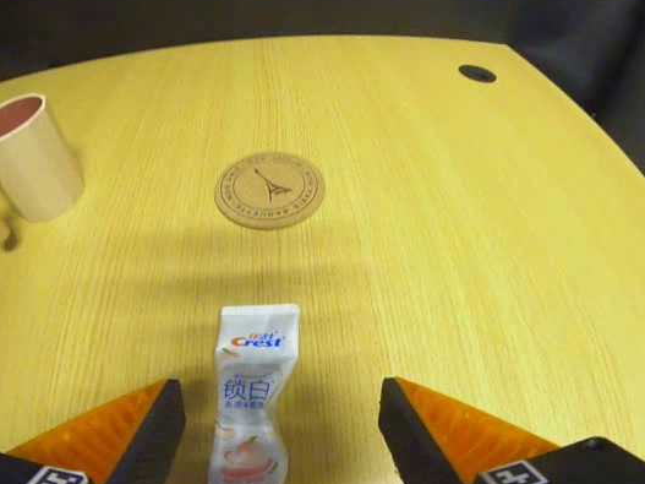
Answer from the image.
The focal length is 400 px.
how far past the surface at <105, 351> is the bare coaster seen at <269, 189>, depth-wise
Roughly is fine. roughly 11 centimetres
Judging from the image, how far is the desk seen at <469, 256> from the bare coaster seen at <269, 189>? Roughly is fine. roughly 18 centimetres
closest to cam between the cup seen at <25, 158> and the surface at <300, 143>? the cup seen at <25, 158>
